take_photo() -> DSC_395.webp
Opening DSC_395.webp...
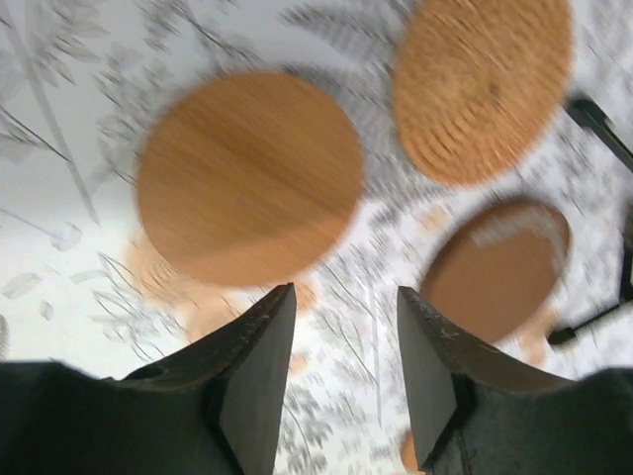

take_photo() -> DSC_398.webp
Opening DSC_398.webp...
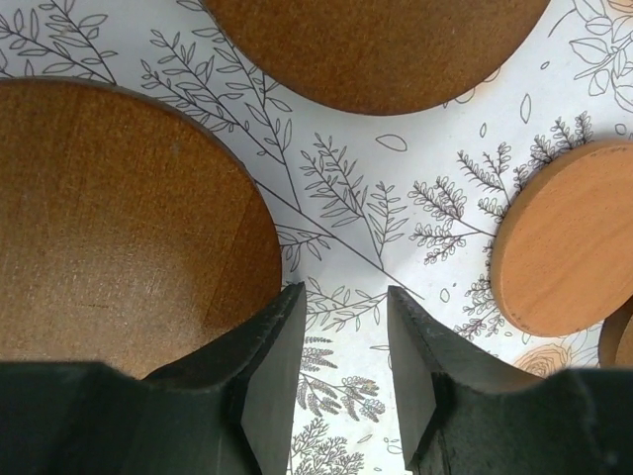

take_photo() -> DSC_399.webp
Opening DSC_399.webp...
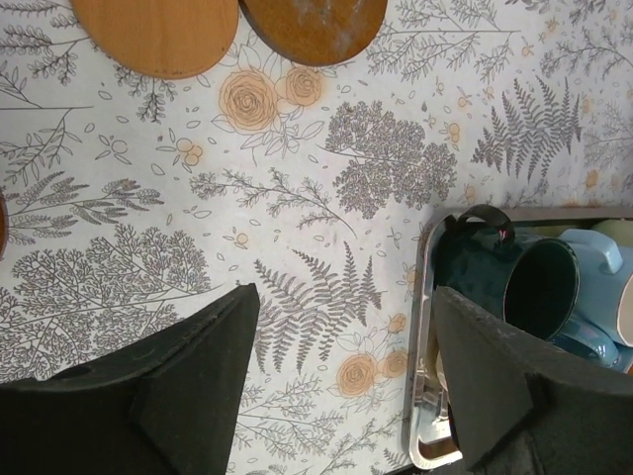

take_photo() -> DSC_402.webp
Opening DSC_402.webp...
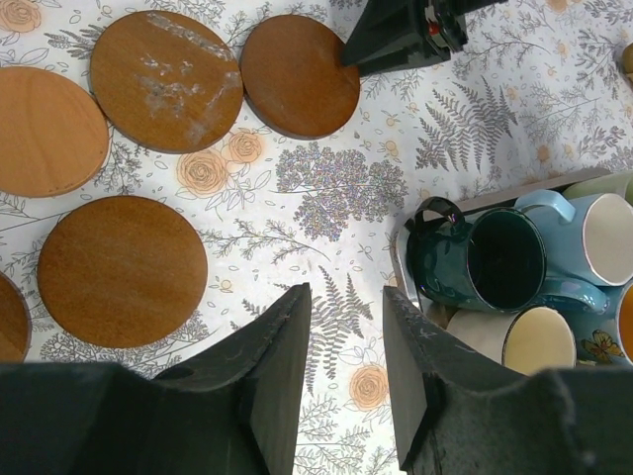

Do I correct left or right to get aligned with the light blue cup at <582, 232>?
Right.
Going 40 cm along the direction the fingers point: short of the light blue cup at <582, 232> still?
No.
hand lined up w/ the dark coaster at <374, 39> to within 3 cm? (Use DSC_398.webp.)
No.
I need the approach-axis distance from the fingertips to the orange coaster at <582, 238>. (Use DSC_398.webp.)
~3.1 cm.
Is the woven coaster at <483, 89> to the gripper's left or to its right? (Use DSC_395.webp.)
Right.
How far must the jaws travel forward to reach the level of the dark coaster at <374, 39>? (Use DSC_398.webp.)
~3.2 cm.
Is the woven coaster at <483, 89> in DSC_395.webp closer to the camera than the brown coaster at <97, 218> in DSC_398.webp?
No.
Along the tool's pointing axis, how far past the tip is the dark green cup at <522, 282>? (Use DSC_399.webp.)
~13.7 cm.
